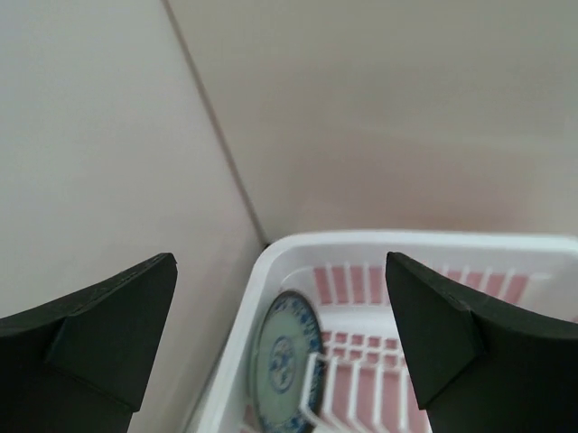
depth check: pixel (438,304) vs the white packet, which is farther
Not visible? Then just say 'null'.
null

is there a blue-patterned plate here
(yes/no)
Yes.

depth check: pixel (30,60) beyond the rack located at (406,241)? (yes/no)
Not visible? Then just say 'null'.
No.

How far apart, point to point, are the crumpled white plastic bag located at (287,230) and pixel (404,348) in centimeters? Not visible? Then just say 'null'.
null

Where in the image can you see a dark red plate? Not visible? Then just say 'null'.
null

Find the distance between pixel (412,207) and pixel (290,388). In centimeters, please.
25.1 cm.

